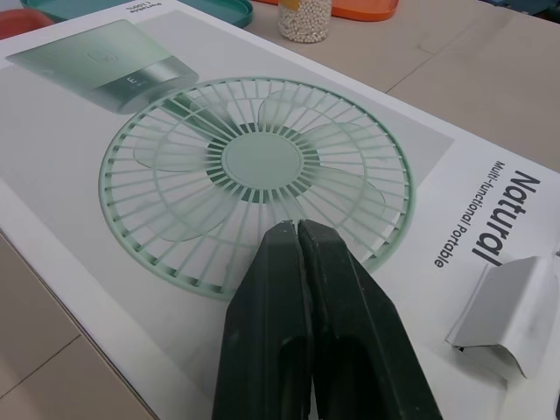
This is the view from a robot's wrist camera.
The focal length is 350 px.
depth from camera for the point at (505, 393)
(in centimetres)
8.4 centimetres
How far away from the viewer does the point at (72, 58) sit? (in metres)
0.162 metres
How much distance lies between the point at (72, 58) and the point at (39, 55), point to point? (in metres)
0.014 metres
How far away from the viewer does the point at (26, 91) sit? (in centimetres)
14.4 centimetres
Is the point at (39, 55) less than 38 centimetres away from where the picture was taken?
yes
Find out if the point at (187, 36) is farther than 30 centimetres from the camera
no
